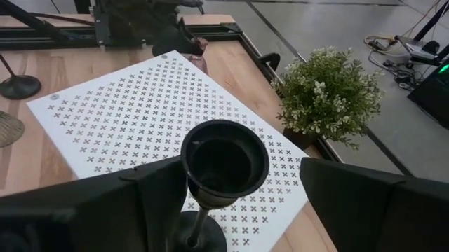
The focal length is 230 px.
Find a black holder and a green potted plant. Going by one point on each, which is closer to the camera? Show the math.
Black holder: pixel (223, 150), depth ≈ 9.9 cm
Green potted plant: pixel (330, 94), depth ≈ 37.4 cm
Compare the depths: 9.9 < 37.4
Closer: black holder
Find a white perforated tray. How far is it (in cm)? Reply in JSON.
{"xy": [117, 121], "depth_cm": 28.8}
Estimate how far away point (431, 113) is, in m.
2.412
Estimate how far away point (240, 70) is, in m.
0.666
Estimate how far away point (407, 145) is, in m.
2.037
